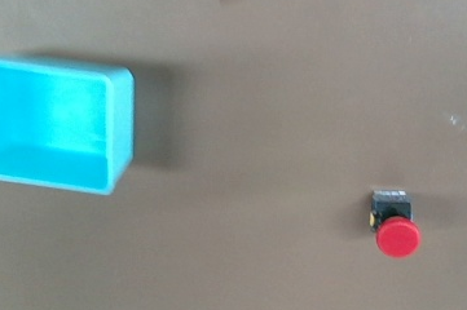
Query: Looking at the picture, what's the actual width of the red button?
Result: about 38 mm
